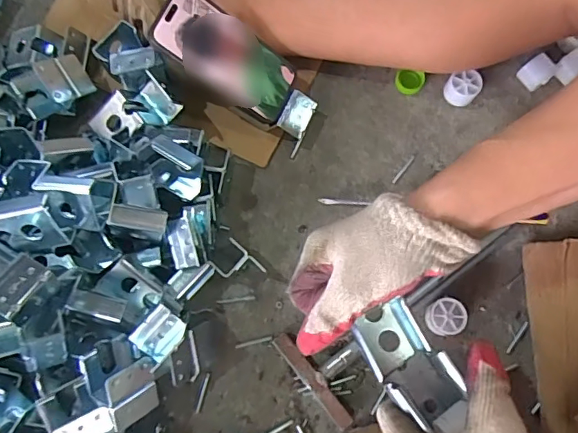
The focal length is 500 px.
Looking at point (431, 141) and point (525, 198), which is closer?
point (525, 198)

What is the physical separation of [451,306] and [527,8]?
28.5 centimetres

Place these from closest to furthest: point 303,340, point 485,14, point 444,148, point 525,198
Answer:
point 525,198 < point 303,340 < point 485,14 < point 444,148

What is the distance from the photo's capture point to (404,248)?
0.318m

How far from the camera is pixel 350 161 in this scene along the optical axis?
1.788 feet

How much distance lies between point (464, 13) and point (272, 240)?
288mm

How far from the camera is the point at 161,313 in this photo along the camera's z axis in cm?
43.6

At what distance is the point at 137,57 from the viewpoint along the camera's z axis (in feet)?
1.617

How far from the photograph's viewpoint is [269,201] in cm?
53.5

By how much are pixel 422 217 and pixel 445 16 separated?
0.259 meters

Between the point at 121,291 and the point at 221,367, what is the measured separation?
12.3 cm

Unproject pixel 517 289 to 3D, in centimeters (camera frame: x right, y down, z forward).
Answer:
(23.4, 7.5, 51.6)

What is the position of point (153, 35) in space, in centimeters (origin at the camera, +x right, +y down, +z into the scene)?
(-12.5, -16.7, 46.2)

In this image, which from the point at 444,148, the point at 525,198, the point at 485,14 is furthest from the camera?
the point at 444,148

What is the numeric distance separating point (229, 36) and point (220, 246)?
0.211 m

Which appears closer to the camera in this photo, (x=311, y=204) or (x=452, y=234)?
(x=452, y=234)

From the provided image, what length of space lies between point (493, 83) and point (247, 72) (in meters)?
0.276

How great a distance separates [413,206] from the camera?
0.321 meters

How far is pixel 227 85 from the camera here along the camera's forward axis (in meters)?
0.501

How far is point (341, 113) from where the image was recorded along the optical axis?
21.99 inches

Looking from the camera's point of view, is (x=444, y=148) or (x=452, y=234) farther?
(x=444, y=148)

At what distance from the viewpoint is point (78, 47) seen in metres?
0.538

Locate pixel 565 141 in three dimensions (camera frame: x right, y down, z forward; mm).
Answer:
(163, -44, 295)
